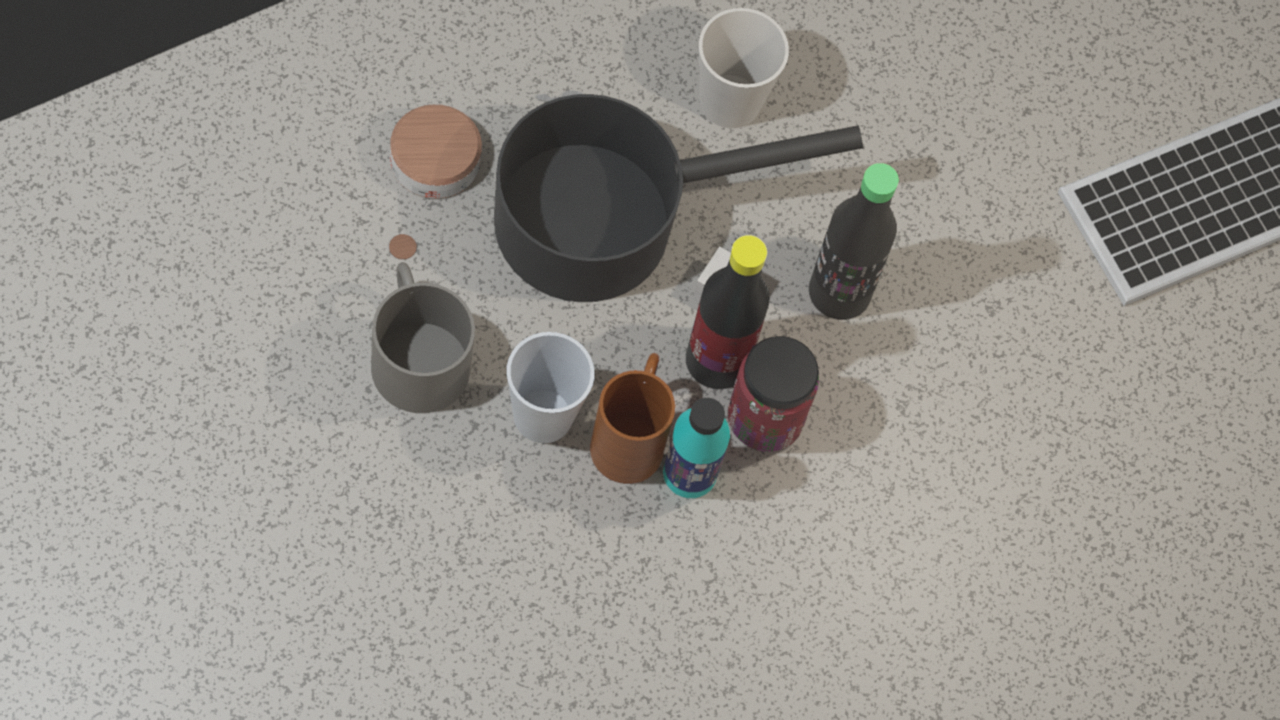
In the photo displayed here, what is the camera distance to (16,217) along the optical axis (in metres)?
2.824

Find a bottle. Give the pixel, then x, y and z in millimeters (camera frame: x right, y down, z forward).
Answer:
(729, 316), at (78, -38, 2686)

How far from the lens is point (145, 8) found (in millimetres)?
3950

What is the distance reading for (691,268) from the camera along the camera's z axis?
2868 millimetres

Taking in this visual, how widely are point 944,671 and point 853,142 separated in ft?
1.593

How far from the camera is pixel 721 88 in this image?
284.7 centimetres

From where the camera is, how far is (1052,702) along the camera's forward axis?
2730 mm

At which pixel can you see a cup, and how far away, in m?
[739,65], 2.935 m

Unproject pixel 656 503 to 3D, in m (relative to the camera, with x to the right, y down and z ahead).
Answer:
(0.015, 0.129, 2.770)

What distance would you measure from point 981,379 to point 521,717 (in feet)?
1.772

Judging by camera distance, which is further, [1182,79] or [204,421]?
[1182,79]

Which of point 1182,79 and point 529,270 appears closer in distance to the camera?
point 529,270

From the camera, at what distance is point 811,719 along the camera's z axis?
8.867 ft

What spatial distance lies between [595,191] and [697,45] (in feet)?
0.627

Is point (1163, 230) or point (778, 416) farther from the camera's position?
point (1163, 230)

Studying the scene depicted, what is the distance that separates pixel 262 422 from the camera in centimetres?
276.6

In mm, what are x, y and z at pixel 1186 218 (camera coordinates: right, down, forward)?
(519, -134, 2919)

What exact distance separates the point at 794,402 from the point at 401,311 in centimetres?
36.9

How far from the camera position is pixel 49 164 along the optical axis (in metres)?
2.848
